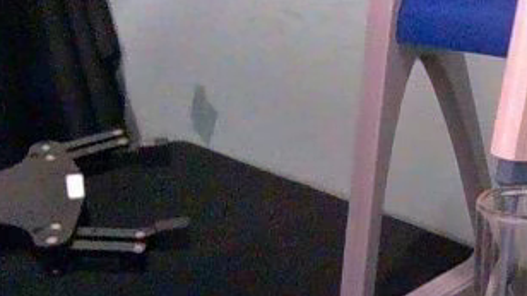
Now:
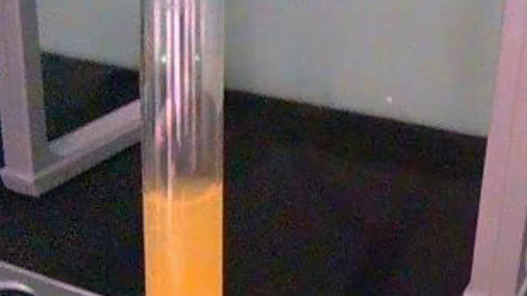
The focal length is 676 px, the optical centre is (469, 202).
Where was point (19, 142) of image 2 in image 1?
out of view
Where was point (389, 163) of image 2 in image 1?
out of view
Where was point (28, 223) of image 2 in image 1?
out of view
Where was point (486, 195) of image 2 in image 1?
out of view
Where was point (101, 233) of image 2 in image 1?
out of view
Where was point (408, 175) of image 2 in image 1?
out of view
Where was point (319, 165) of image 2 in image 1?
out of view
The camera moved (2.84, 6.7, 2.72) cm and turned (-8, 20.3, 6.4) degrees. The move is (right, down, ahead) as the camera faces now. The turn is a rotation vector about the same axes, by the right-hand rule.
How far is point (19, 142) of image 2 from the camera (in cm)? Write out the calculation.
In image 1: out of view, so can't triangulate
Estimated depth ≈ 37.0 cm
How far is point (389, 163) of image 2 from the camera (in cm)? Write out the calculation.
In image 1: out of view, so can't triangulate
Estimated depth ≈ 42.4 cm
